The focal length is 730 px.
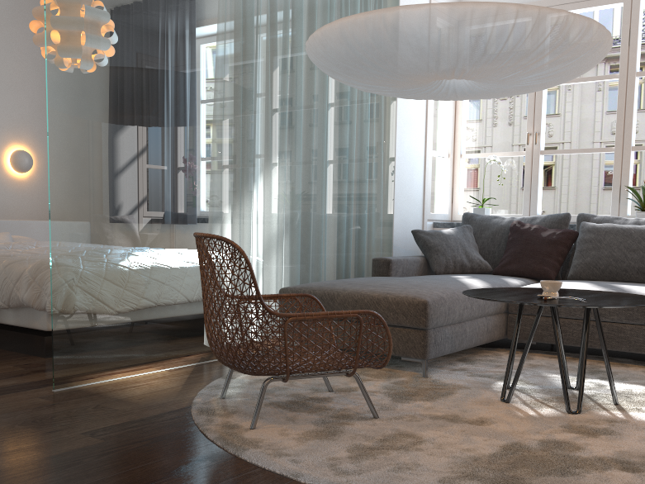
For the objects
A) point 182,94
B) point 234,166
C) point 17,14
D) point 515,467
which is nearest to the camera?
point 515,467

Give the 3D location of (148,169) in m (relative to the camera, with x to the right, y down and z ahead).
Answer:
(-0.85, -0.35, 3.64)

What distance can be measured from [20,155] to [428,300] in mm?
4455

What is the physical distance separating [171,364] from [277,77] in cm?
180

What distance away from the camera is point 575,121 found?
6108 cm

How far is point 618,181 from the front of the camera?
17.9ft

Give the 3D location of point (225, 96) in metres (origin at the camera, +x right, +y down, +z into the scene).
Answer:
(-0.52, -0.78, 4.06)

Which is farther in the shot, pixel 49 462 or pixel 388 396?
pixel 388 396

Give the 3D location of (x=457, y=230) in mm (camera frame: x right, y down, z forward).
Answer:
(979, -79, 5316)

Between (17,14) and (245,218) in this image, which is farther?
(17,14)

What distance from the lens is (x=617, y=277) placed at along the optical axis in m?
4.58

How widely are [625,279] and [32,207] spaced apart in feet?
16.7

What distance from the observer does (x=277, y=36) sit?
4.40m

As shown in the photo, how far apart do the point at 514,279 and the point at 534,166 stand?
4.67ft

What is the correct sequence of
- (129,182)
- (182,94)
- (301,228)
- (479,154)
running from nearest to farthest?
1. (129,182)
2. (182,94)
3. (301,228)
4. (479,154)

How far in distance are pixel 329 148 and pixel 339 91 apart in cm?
39

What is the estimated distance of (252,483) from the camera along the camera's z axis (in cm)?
208

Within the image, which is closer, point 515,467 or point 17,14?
point 515,467

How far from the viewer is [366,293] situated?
3831 mm

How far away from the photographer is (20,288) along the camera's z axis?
159 inches

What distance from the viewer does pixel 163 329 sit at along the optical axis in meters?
3.73

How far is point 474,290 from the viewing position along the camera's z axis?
3.36 metres

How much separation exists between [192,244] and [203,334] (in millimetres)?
495
